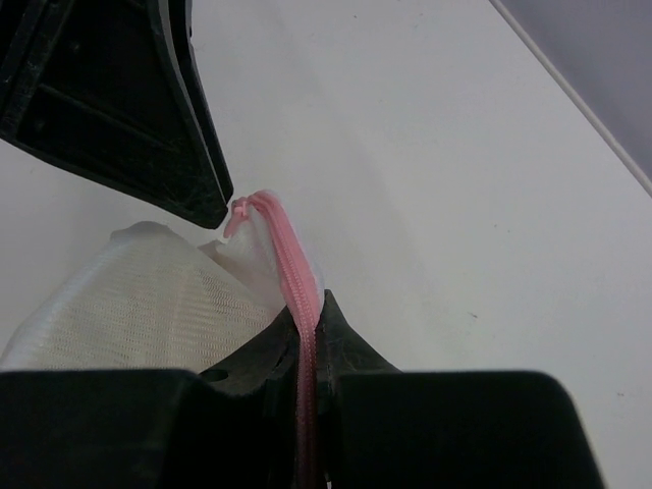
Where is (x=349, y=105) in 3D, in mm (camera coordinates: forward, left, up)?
(440, -24, 155)

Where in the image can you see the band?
[290,266]

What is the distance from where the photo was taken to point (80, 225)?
1.106ft

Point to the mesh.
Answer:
(133, 306)

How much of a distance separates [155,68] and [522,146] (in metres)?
0.423

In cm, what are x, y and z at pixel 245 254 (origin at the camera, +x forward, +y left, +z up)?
(17.0, 3.5, -0.3)

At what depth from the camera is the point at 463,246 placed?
0.386 meters

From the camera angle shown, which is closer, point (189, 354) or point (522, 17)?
point (189, 354)

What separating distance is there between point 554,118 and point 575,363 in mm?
291

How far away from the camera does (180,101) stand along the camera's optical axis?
148 millimetres

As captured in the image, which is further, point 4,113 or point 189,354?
point 189,354

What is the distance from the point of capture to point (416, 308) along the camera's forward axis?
352 mm

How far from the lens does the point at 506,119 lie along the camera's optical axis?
46.6 centimetres

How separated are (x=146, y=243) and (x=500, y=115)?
432mm

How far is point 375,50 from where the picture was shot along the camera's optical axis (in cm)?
48.2

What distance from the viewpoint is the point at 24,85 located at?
0.129 meters

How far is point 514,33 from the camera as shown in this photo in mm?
538

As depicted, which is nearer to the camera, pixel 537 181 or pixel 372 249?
pixel 372 249

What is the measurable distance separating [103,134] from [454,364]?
0.992ft
